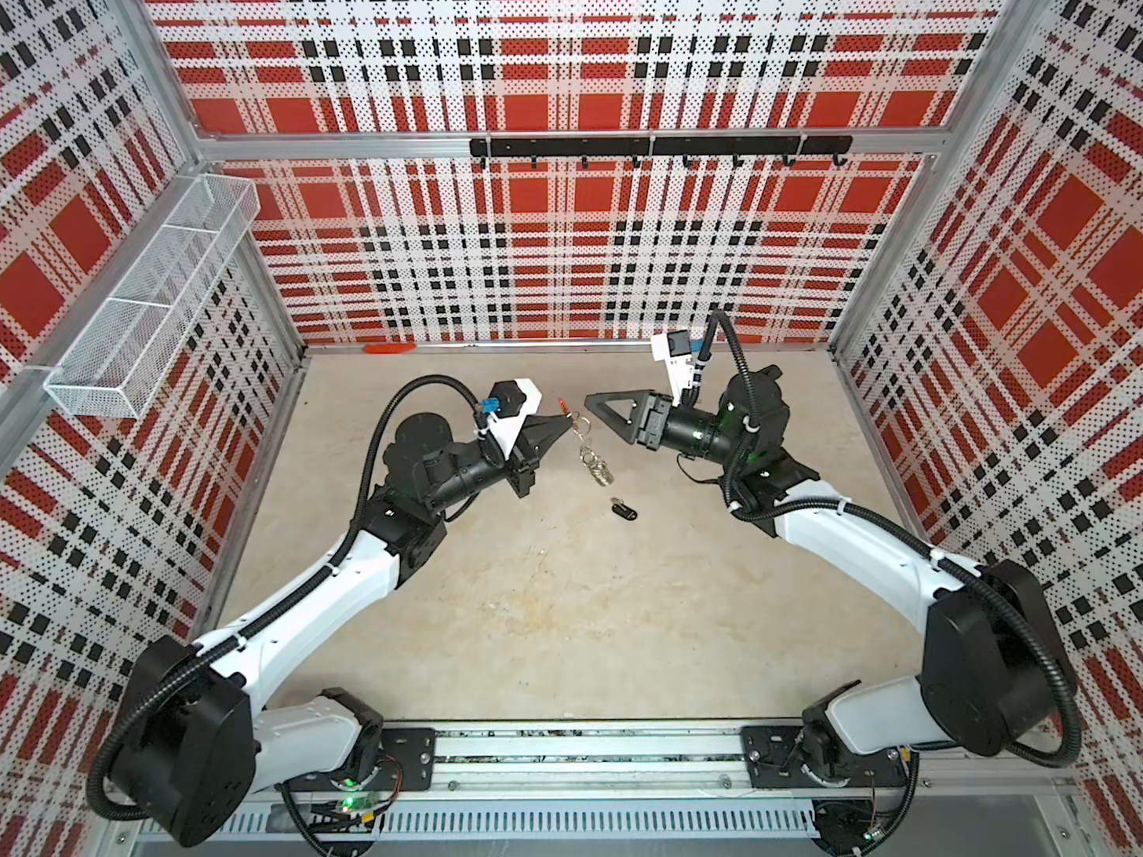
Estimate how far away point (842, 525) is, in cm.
54.4
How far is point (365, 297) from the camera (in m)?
1.200
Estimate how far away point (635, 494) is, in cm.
102.5
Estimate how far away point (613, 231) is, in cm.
109.2
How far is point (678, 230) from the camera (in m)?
1.089
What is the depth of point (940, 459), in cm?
97.3
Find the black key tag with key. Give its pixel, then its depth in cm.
(620, 507), 98.9 cm
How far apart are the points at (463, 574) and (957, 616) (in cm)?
67.1
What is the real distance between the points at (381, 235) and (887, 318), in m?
0.993
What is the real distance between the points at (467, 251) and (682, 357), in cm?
58.5
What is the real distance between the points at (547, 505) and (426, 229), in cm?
55.9
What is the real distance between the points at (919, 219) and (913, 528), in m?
0.542
